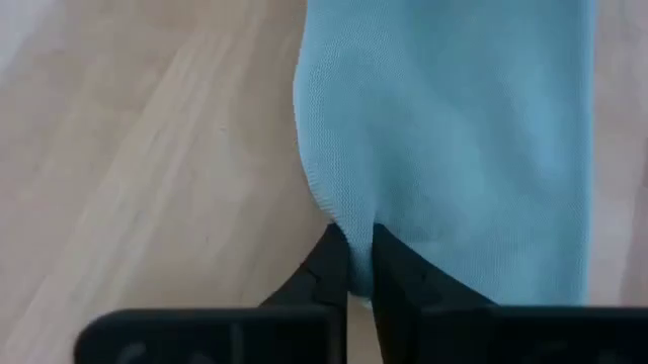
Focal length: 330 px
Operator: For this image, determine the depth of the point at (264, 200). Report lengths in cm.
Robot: 9.5cm
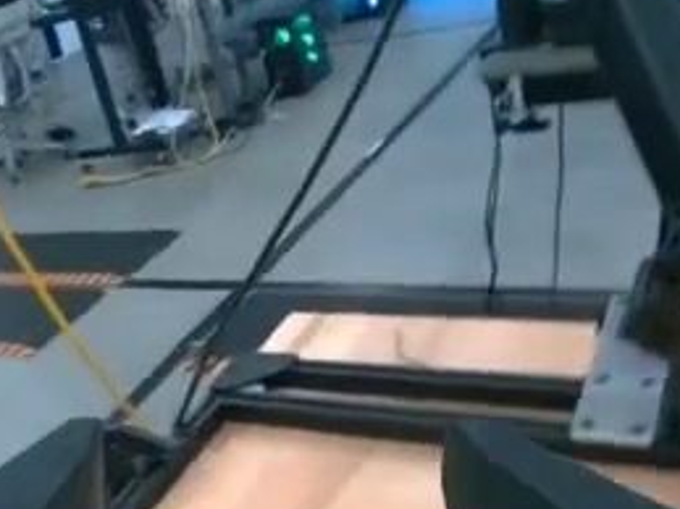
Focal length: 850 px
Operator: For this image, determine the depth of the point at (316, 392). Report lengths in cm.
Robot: 73.4cm
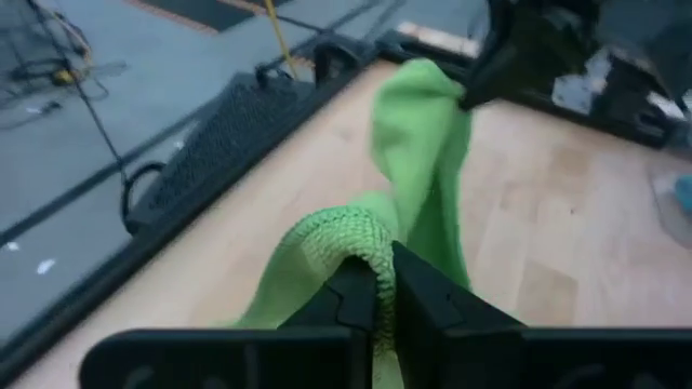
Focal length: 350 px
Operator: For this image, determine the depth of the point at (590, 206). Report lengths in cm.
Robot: 39.8cm
